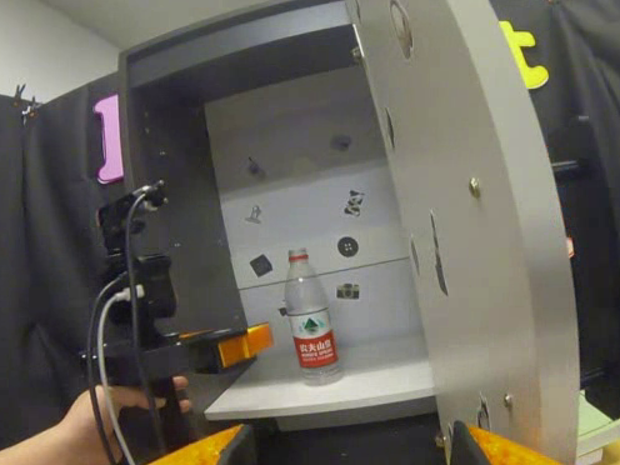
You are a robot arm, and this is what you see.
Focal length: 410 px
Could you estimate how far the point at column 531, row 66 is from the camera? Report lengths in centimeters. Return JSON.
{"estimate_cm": 90.3}

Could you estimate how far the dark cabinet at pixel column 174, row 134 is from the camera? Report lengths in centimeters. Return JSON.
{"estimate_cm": 57.0}

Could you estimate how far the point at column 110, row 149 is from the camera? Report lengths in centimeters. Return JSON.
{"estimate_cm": 89.1}

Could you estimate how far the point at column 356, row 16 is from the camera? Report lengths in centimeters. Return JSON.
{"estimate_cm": 37.9}

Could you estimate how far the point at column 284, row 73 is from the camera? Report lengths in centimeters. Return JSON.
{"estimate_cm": 61.1}

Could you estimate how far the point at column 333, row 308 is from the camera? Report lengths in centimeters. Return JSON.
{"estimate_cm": 64.9}

